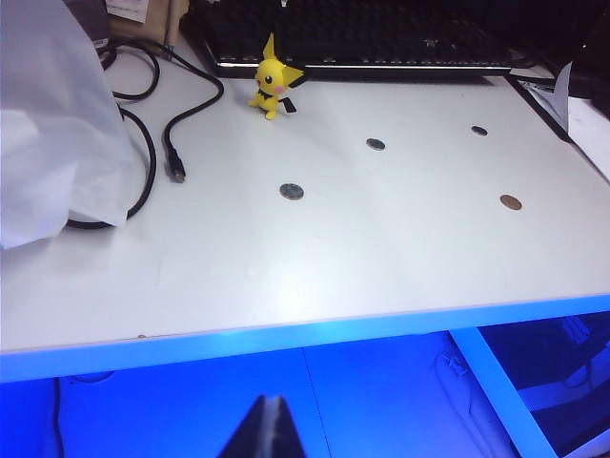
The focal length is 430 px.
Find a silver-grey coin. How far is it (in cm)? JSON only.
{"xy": [293, 191], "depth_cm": 33.4}
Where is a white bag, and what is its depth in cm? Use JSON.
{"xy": [48, 125], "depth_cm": 27.8}
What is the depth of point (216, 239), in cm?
28.0
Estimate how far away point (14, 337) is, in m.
0.205
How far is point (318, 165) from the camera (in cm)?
36.9
